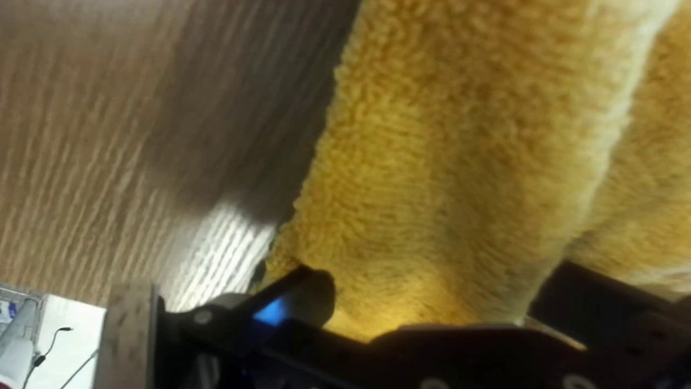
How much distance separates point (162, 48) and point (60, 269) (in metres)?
0.089

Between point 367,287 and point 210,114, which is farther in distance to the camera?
point 367,287

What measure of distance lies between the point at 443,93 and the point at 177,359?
0.298ft

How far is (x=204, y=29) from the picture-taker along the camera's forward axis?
0.303 ft

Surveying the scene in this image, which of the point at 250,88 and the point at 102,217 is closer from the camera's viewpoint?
the point at 250,88

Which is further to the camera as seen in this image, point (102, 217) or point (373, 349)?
point (102, 217)

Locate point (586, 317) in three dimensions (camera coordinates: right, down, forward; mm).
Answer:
(66, 34, 109)

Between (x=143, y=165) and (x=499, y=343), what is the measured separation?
10.3 centimetres

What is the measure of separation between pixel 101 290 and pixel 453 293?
4.87 inches

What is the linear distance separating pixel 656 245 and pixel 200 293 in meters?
0.150

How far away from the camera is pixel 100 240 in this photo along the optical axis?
0.128 m

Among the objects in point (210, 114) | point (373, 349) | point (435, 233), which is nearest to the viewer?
point (373, 349)

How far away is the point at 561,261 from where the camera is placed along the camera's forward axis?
12.2 centimetres

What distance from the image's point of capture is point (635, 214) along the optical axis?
11.9 centimetres

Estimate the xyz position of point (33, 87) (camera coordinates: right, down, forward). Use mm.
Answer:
(-78, -27, 98)

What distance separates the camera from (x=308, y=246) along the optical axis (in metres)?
0.128

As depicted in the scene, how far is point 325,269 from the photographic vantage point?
13.1 centimetres

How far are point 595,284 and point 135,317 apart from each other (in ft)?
0.389

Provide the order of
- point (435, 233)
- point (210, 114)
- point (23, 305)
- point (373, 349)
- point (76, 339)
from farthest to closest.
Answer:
point (76, 339) > point (23, 305) > point (435, 233) > point (210, 114) > point (373, 349)

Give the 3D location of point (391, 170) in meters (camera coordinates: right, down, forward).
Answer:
(0.013, -0.007, 0.113)

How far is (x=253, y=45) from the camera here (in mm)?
95

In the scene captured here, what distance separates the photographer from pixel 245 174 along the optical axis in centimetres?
11.6

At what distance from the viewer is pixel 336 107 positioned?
10.4cm
